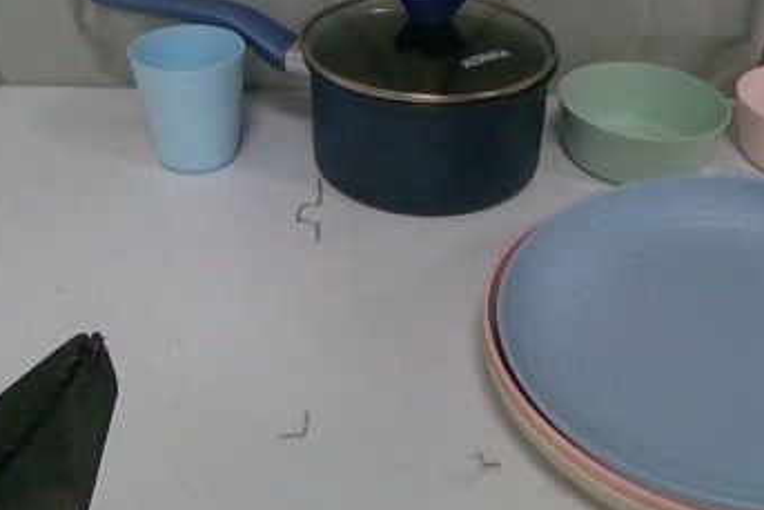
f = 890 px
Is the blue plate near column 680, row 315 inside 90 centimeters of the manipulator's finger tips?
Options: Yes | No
Yes
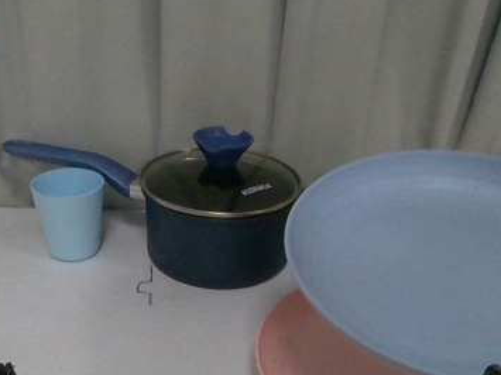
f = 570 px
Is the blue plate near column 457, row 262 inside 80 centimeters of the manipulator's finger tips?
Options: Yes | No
Yes
